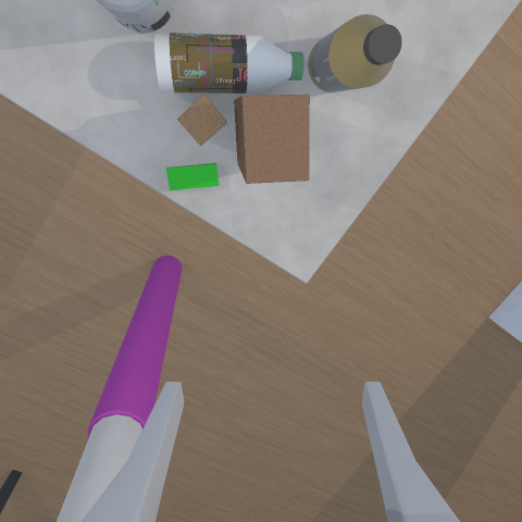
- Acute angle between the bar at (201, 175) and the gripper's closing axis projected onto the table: 4°
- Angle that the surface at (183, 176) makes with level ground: 0°
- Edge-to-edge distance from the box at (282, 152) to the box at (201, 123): 1.2 cm
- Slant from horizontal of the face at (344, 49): 60°
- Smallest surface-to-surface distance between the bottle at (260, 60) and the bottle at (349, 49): 1.4 cm
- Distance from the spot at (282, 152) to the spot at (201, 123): 9.7 cm
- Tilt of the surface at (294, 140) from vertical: 90°
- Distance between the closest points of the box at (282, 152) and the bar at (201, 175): 2.7 cm
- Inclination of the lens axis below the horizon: 69°
